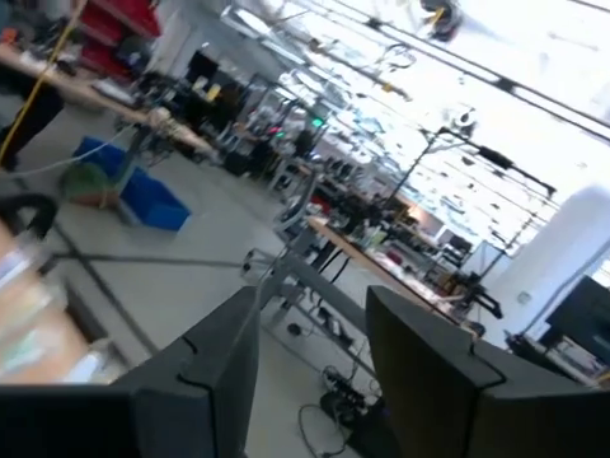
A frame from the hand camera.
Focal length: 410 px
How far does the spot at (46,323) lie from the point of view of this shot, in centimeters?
Somewhere near 22.0 centimeters.

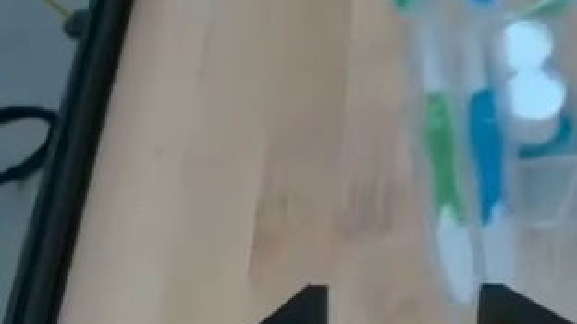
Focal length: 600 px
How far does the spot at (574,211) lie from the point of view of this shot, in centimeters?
Somewhere near 28.7 centimeters.

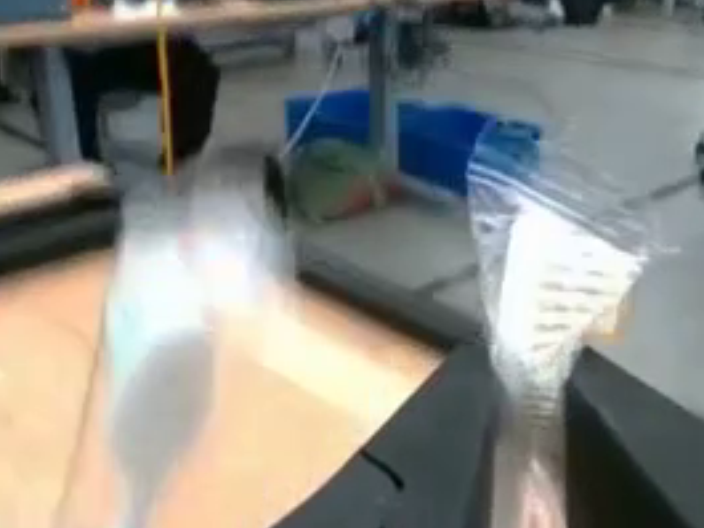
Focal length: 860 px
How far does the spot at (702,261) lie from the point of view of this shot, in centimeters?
Somewhere near 253.1 centimeters.

